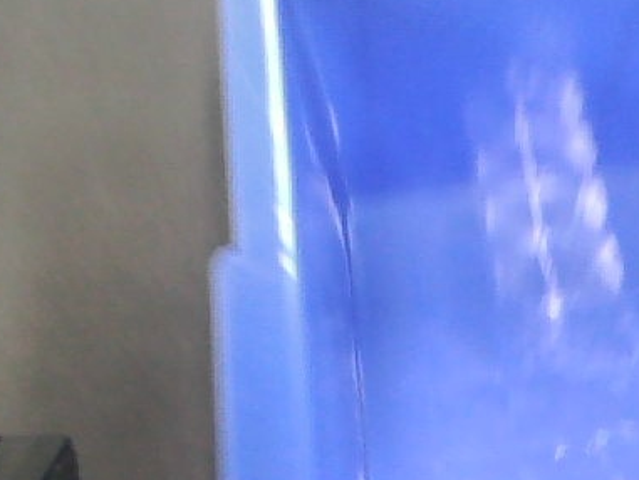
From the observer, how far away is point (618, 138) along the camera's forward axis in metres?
0.339

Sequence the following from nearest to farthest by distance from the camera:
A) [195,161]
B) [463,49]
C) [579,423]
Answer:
1. [463,49]
2. [579,423]
3. [195,161]

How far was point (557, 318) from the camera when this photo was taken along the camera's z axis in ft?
1.123

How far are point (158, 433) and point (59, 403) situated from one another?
4.7 cm

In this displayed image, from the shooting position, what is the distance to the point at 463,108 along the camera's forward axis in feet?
1.036

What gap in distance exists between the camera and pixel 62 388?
37.2 centimetres

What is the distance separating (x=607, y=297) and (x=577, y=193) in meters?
0.046

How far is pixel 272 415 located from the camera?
17.6 centimetres

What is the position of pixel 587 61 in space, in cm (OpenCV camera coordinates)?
(9.6, -6.4, 29.4)

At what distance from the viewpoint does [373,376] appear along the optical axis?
1.114 feet

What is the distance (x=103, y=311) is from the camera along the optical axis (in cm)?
38.5

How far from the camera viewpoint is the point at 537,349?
1.111ft

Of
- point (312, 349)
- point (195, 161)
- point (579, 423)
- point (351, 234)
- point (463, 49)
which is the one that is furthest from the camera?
point (195, 161)

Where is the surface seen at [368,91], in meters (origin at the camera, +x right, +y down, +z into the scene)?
(0.018, -0.054, 0.303)

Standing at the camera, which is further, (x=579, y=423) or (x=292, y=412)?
(x=579, y=423)

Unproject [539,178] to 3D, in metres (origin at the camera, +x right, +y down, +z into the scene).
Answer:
(0.091, -0.025, 0.339)

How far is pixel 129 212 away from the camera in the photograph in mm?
405

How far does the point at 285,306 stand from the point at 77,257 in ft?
0.760

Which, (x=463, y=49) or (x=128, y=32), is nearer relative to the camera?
(x=463, y=49)

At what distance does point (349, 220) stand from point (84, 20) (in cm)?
20.1

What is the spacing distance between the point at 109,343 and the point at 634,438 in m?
0.227

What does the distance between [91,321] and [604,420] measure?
0.227m

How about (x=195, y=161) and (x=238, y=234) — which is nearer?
(x=238, y=234)
